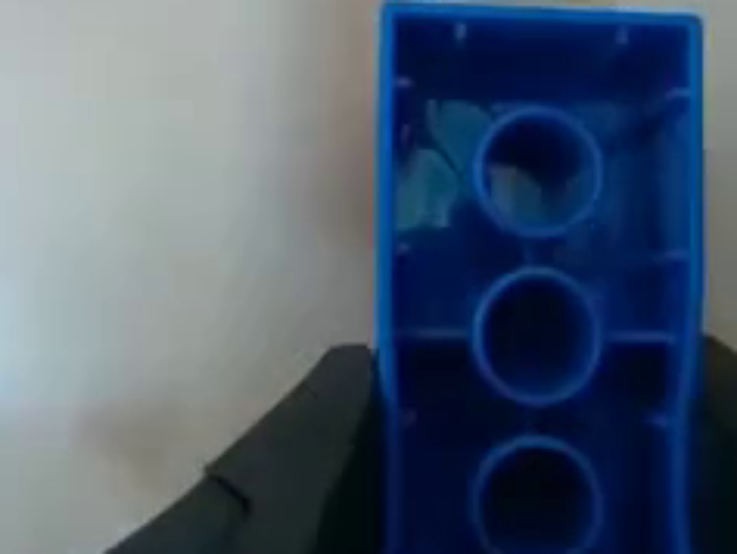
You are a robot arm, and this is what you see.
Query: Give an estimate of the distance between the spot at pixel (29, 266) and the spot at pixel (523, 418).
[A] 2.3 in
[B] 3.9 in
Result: A
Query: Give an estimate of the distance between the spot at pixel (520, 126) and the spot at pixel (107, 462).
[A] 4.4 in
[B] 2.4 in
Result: B
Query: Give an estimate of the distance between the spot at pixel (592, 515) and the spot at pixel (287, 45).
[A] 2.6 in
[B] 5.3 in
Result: A
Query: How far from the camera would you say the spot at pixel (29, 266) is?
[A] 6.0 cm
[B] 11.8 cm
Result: B
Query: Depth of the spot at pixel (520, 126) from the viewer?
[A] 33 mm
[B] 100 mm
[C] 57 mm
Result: B
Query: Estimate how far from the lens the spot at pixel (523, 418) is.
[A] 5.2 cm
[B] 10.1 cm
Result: B
